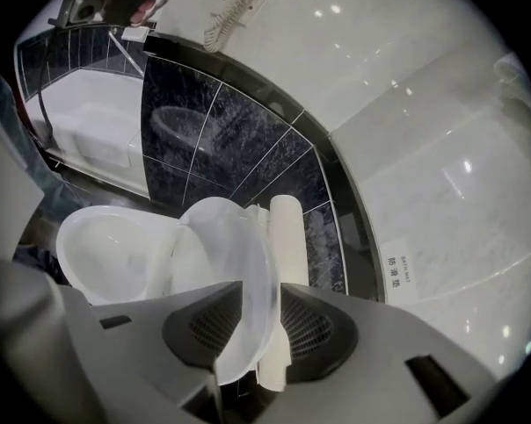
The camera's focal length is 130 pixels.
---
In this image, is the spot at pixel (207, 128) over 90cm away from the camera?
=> No.
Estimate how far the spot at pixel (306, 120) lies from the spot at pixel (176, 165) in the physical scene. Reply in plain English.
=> The direct distance between the spot at pixel (176, 165) and the spot at pixel (306, 120) works out to 53.7cm.
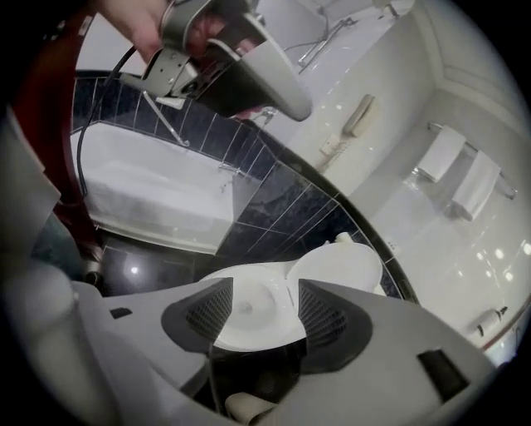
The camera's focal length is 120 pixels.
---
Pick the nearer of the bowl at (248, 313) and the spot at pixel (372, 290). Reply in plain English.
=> For the bowl at (248, 313) versus the spot at pixel (372, 290), closer to the camera is the spot at pixel (372, 290).
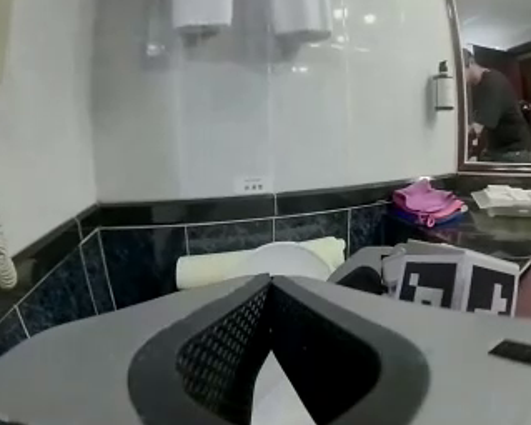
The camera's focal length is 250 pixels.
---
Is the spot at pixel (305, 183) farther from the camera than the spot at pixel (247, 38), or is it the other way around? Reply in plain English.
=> Given the spot at pixel (305, 183) and the spot at pixel (247, 38), the farther one from the lens is the spot at pixel (305, 183).
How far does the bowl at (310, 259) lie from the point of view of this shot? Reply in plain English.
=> The bowl at (310, 259) has a depth from the camera of 52.1cm.
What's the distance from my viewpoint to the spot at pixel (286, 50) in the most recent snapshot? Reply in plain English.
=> From the look of it, the spot at pixel (286, 50) in the most recent snapshot is 55.9cm from the camera.
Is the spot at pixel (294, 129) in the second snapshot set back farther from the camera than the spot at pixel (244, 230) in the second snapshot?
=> No.
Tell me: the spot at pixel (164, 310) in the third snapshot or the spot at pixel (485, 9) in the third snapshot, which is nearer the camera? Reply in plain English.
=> Weighing the spot at pixel (164, 310) in the third snapshot against the spot at pixel (485, 9) in the third snapshot for camera distance, the nearer is the spot at pixel (164, 310) in the third snapshot.
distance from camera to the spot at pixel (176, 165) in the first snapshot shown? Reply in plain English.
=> The range from the camera to the spot at pixel (176, 165) in the first snapshot shown is 49.7cm.
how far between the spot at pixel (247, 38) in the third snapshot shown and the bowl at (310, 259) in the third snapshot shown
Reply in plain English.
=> Going straight from the spot at pixel (247, 38) in the third snapshot shown to the bowl at (310, 259) in the third snapshot shown covers 54.4cm.
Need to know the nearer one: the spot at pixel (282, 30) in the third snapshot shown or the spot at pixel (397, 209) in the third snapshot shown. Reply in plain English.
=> Measured from the camera, the closer of the spot at pixel (282, 30) in the third snapshot shown and the spot at pixel (397, 209) in the third snapshot shown is the spot at pixel (282, 30) in the third snapshot shown.
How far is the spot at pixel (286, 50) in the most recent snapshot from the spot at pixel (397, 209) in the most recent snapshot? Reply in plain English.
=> The distance of the spot at pixel (286, 50) in the most recent snapshot from the spot at pixel (397, 209) in the most recent snapshot is about 57.4cm.
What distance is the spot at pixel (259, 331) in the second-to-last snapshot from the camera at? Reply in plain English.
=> The distance from the camera to the spot at pixel (259, 331) in the second-to-last snapshot comes out to 45.7cm.
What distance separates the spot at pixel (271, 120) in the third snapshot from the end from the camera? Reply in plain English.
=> The camera sees the spot at pixel (271, 120) in the third snapshot from the end at a depth of 34.9cm.
